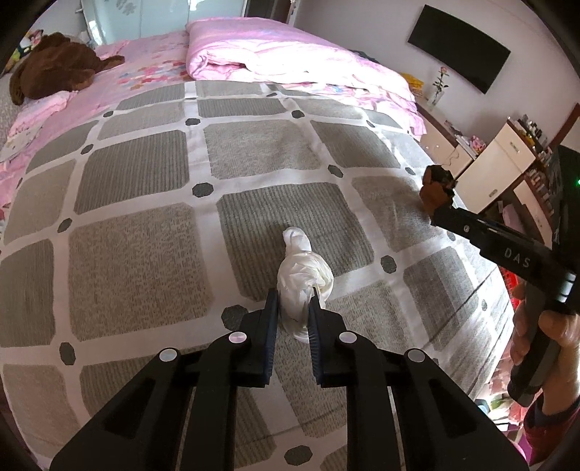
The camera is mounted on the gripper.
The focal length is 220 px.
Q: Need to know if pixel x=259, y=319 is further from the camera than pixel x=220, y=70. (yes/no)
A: No
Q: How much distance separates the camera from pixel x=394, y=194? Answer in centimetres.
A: Pixel x=394, y=194 sits about 21.9 centimeters away.
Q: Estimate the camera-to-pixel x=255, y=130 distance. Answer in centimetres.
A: Close to 21.2 centimeters.
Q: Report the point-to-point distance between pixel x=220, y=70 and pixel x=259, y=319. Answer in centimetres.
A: Straight line: 69.7 centimeters.
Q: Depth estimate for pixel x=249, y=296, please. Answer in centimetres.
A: 13.3 centimeters, roughly.
